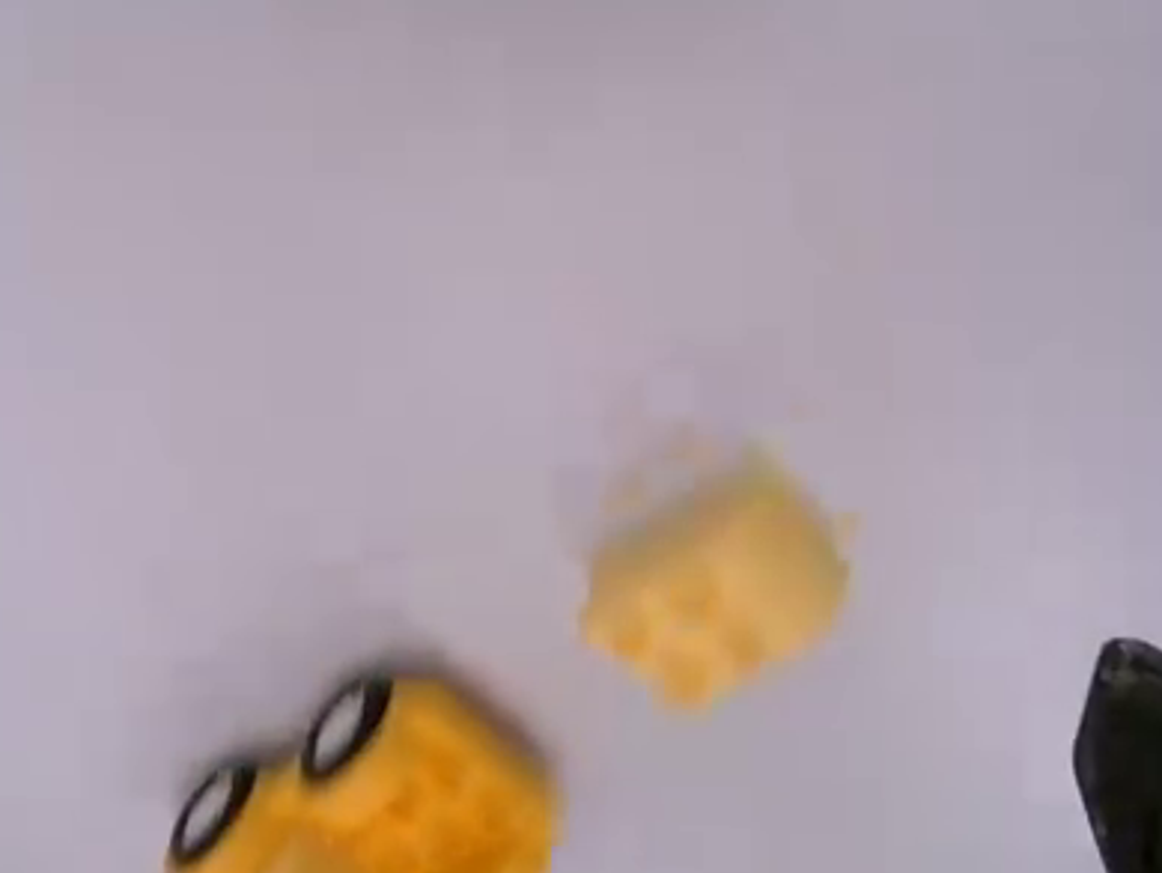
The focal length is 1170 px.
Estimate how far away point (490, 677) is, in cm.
27.7
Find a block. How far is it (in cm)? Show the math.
Position in the image: (719, 582)
Edges: (603, 652), (824, 522)
Size in pixels = √((824 - 603)² + (652 - 522)²) = 256 px
Physical size ≈ 5.4 cm
Depth = focal length × physical size / size in pixels = 1170 × 5.4 / 256 = 24.7 cm
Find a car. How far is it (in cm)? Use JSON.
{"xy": [418, 788], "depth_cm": 26.5}
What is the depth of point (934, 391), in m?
0.234
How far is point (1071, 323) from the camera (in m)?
0.225
